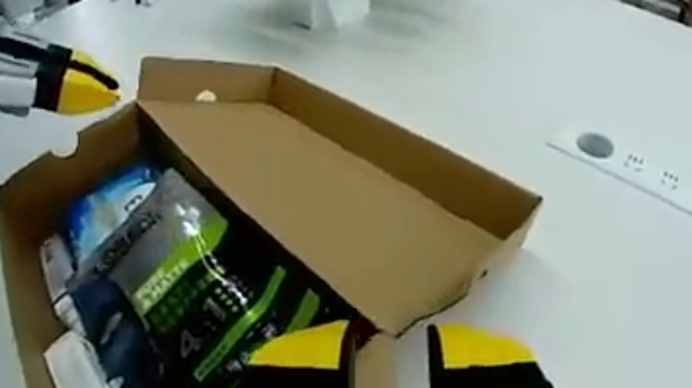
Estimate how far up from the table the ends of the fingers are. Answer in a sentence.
The drop is 11.7 cm.
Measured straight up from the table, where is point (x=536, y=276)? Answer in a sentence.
It's 0.0 cm up.
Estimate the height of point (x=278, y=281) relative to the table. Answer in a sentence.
It's 8.0 cm up.
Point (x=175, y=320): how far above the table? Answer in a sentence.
It's 6.6 cm up.
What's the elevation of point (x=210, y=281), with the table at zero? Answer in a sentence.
It's 7.2 cm up.
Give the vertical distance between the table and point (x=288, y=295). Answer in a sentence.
Its height is 8.0 cm.
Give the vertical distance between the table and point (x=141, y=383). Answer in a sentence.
It's 5.8 cm up.
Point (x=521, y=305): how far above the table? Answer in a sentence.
Its height is 0.0 cm.
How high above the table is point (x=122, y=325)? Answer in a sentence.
It's 5.9 cm up.
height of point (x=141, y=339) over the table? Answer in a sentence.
Its height is 6.1 cm.
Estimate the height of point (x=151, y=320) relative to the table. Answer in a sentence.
It's 6.4 cm up.
